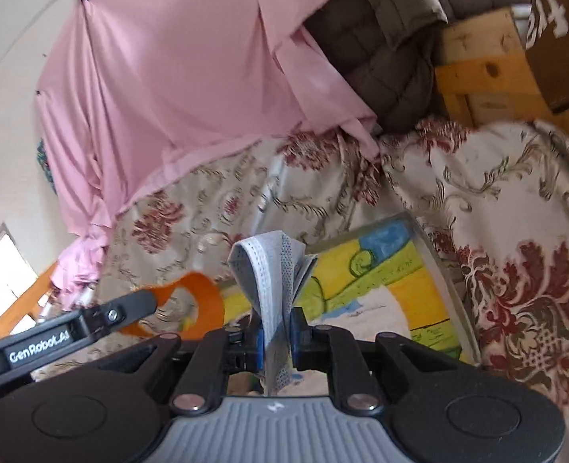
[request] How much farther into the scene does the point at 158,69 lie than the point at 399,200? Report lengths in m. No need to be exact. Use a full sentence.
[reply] The distance from the camera to the point at 158,69 exceeds that to the point at 399,200 by 0.38 m.
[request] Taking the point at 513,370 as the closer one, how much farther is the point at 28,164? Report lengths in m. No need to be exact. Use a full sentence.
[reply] Measured from the camera, the point at 28,164 sits behind the point at 513,370 by 0.84 m.
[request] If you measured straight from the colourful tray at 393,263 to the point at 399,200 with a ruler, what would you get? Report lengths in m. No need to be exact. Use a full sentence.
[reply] The point at 399,200 lies at a distance from the colourful tray at 393,263 of about 0.15 m.
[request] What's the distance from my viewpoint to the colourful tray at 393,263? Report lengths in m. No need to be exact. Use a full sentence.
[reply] The distance from the camera to the colourful tray at 393,263 is 0.34 m.
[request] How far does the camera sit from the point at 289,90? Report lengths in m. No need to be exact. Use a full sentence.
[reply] The scene depth at the point at 289,90 is 0.83 m.
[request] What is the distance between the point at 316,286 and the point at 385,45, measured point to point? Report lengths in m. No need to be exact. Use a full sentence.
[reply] As the crow flies, the point at 316,286 to the point at 385,45 is 0.49 m.
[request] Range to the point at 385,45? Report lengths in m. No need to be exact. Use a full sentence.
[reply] In camera coordinates, the point at 385,45 has a depth of 0.49 m.
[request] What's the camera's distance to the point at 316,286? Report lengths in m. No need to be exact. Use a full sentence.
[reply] The camera sees the point at 316,286 at a depth of 0.38 m.
